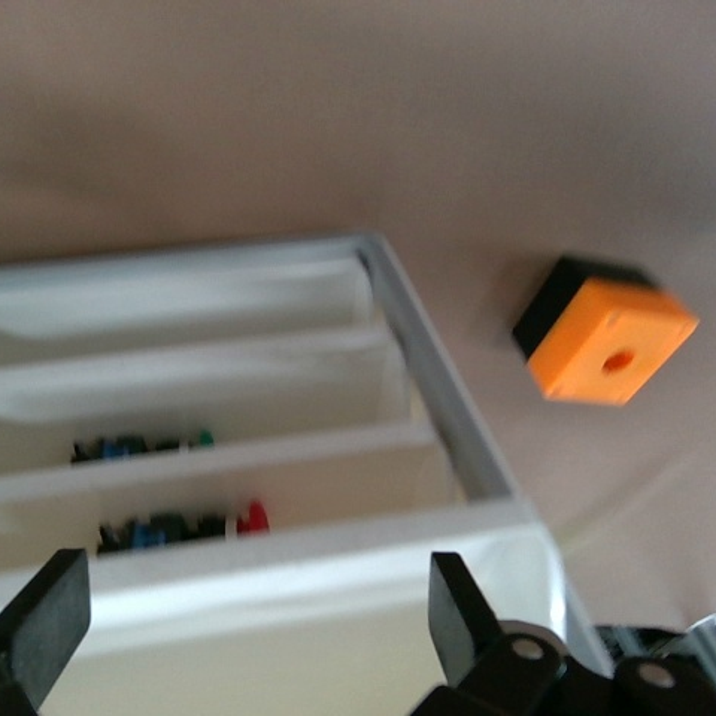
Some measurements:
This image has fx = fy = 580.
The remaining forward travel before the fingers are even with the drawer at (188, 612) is 3.1cm.
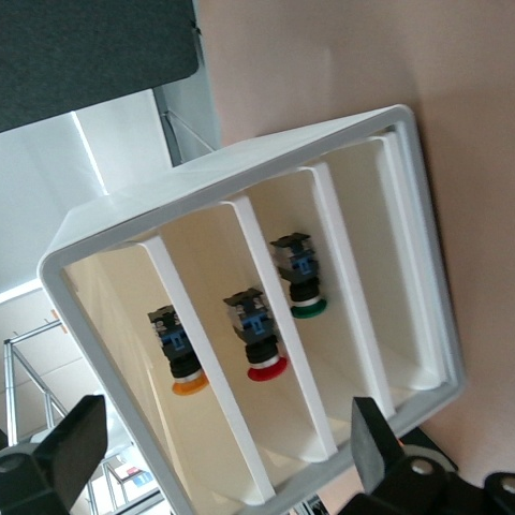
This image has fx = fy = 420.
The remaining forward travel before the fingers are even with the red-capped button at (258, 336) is 19.6cm.
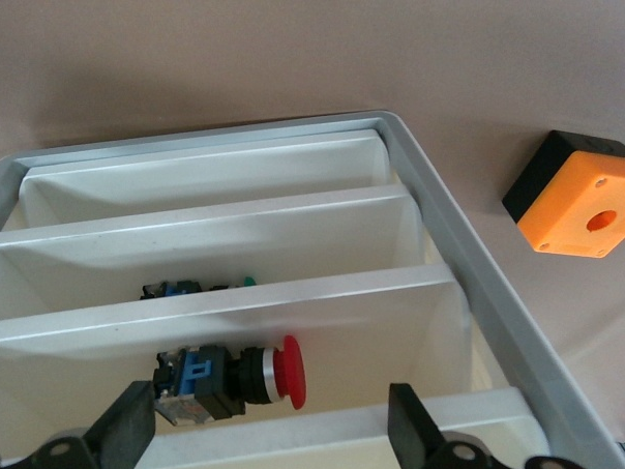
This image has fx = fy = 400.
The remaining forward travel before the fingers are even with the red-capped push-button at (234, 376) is 4.4cm.
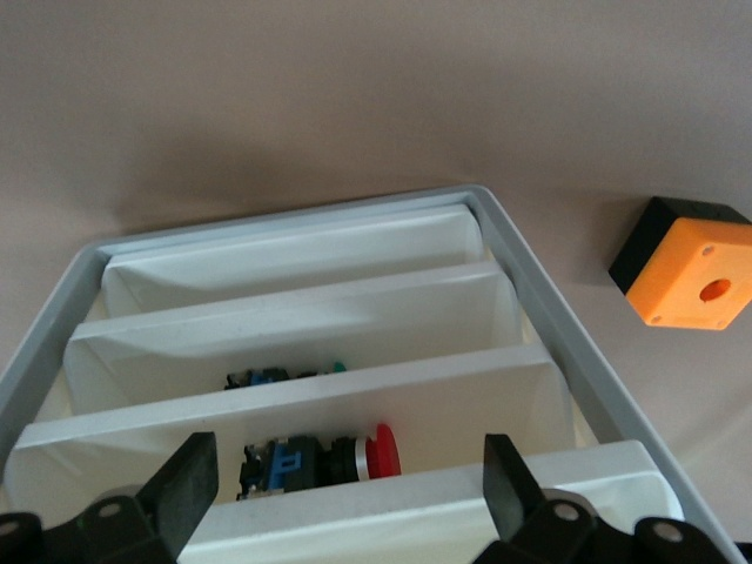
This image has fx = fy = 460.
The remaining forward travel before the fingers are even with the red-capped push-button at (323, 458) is 6.1cm.
